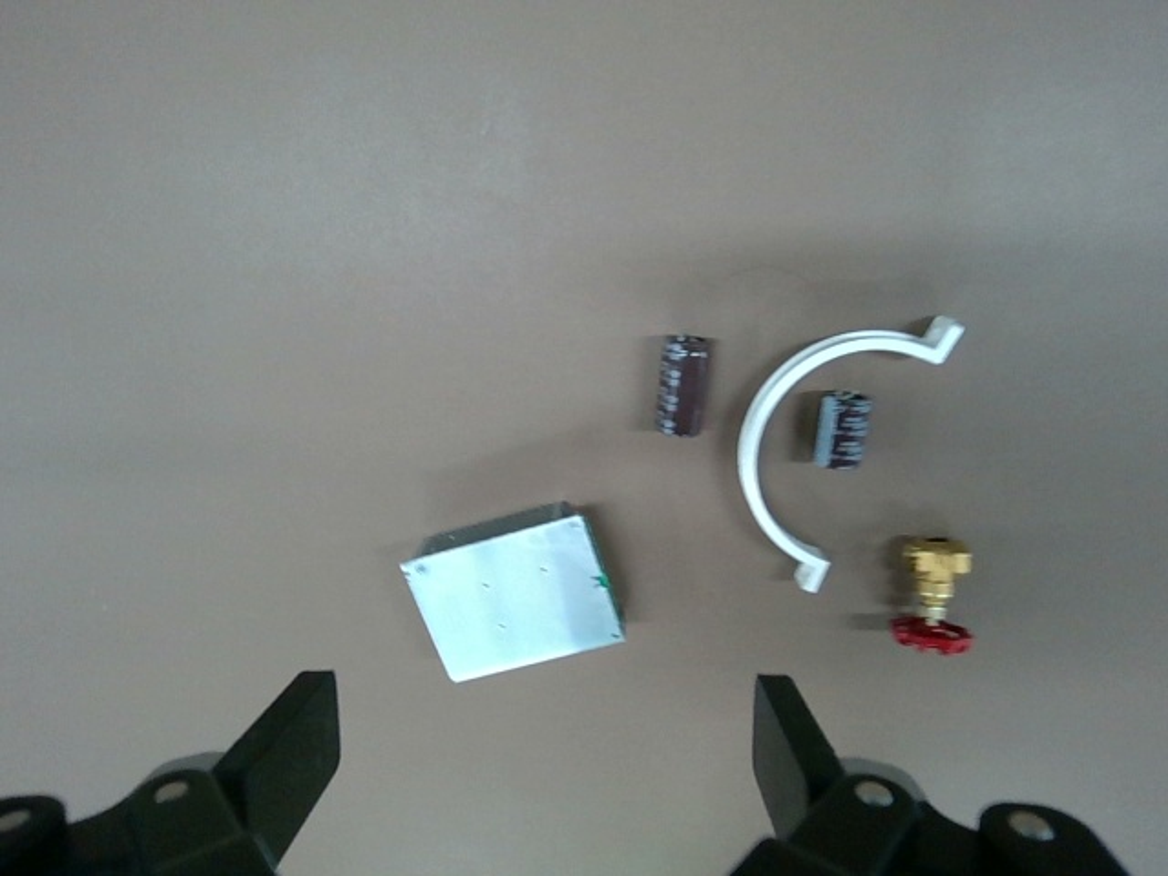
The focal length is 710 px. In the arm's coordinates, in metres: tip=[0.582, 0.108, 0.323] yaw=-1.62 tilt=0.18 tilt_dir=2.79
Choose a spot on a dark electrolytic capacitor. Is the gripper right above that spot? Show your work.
Dark electrolytic capacitor: pixel (683, 382)
Going straight down, the gripper lands at: (599, 413)
Error right in the image ~ 0.054 m
Error up in the image ~ 0.026 m
Image right, in the arm's axes = (cos(yaw), sin(yaw)) = (cos(-1.62), sin(-1.62)) = (-0.049, -0.999)
Image up, in the arm's axes = (-sin(yaw), cos(yaw)) = (0.999, -0.049)
Move = error right * image right + error up * image up = 0.054 * (-0.049, -0.999) + 0.026 * (0.999, -0.049) = (0.023, -0.055) m
Goal = tip + move = (0.582, 0.108) + (0.023, -0.055) = (0.605, 0.053) m
Distance to move = sqrt(0.023**2 + (-0.055)**2) = 0.060 m
Lined up (within 0.02 m)? 0.060 >= 0.02, so no
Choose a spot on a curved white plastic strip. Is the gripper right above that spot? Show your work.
Curved white plastic strip: pixel (935, 345)
Going straight down, the gripper lands at: (599, 413)
Error right in the image ~ 0.209 m
Error up in the image ~ 0.046 m
Image right, in the arm's axes = (cos(yaw), sin(yaw)) = (cos(-1.62), sin(-1.62)) = (-0.049, -0.999)
Image up, in the arm's axes = (-sin(yaw), cos(yaw)) = (0.999, -0.049)
Move = error right * image right + error up * image up = 0.209 * (-0.049, -0.999) + 0.046 * (0.999, -0.049) = (0.036, -0.211) m
Goal = tip + move = (0.582, 0.108) + (0.036, -0.211) = (0.618, -0.103) m
Distance to move = sqrt(0.036**2 + (-0.211)**2) = 0.214 m
Lined up (within 0.02 m)? 0.214 >= 0.02, so no
